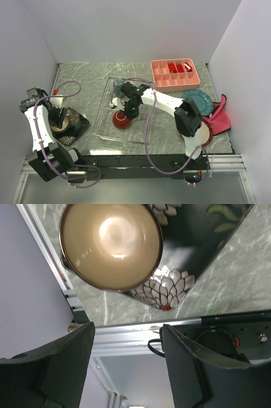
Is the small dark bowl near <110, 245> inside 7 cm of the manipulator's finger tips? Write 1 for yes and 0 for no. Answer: 0
